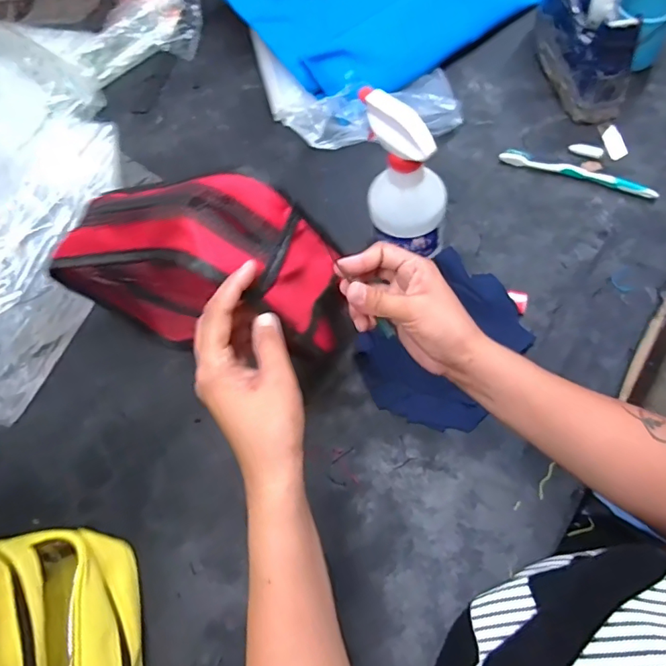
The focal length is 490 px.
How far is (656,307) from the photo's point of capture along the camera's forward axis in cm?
48.5

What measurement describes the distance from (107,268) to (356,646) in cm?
38.4

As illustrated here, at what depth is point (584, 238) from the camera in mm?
528

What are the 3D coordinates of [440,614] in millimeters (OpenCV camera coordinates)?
(90, 230, 411)

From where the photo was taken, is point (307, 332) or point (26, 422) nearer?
point (307, 332)

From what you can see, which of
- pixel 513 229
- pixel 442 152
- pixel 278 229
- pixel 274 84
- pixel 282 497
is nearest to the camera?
pixel 282 497

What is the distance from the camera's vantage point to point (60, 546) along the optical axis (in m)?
0.420

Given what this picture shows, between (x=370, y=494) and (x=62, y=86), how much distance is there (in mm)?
746

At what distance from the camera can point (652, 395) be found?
1226 mm

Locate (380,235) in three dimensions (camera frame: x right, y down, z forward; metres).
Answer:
(0.052, -0.104, 0.510)

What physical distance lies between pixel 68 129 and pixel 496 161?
1.963 feet

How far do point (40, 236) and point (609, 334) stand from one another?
0.679 m

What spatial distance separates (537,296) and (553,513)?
21.2cm

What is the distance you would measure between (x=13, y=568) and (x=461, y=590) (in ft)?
1.128

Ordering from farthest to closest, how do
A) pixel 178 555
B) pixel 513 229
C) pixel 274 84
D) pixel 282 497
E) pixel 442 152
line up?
pixel 274 84 → pixel 442 152 → pixel 513 229 → pixel 178 555 → pixel 282 497

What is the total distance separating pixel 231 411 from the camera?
315mm

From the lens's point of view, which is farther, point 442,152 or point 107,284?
point 442,152

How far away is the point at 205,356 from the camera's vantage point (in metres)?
0.317

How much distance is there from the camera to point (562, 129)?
23.57 inches

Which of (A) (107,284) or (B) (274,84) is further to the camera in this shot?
(B) (274,84)

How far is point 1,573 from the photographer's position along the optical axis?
1.219ft

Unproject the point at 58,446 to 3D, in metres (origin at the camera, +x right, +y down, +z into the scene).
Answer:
(-0.282, 0.116, 0.536)

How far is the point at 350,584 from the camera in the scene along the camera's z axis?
1.408 ft
